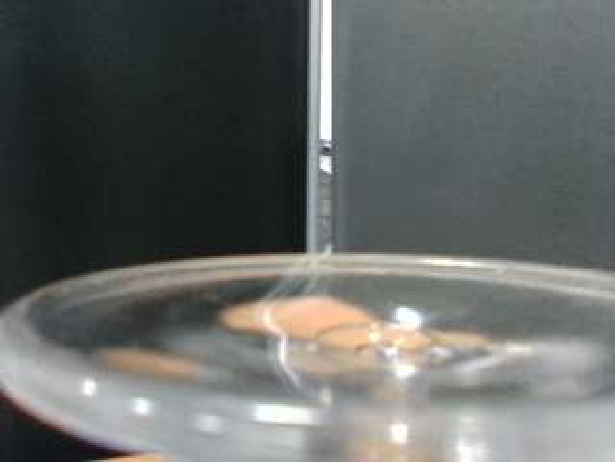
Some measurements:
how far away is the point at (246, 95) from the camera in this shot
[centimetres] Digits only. 64.7
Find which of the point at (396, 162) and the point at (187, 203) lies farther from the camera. point at (187, 203)
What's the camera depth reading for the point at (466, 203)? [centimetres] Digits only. 45.3
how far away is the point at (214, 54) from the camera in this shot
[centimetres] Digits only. 62.5
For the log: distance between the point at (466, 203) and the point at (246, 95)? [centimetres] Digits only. 30.2
